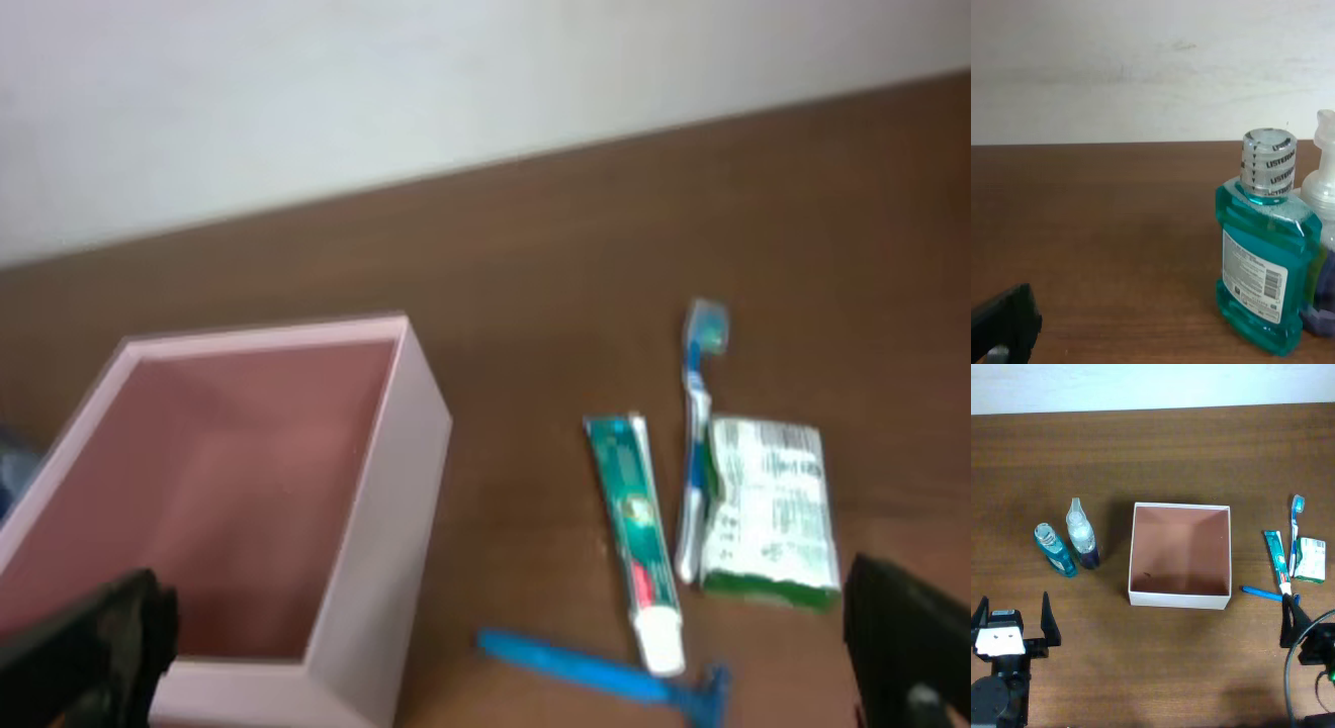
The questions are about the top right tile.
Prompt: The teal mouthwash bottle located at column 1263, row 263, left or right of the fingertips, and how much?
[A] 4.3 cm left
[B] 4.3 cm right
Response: B

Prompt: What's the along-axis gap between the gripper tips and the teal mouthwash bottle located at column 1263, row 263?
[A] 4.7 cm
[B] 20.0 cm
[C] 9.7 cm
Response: C

